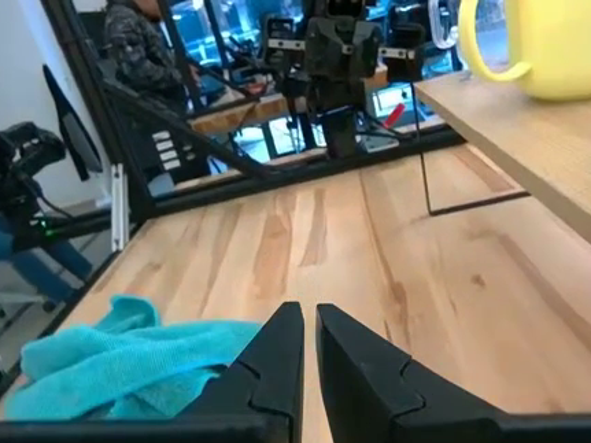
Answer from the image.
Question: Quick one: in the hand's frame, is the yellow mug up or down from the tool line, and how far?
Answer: 66 mm up

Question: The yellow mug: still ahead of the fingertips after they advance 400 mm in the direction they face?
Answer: no

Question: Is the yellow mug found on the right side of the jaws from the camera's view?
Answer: yes

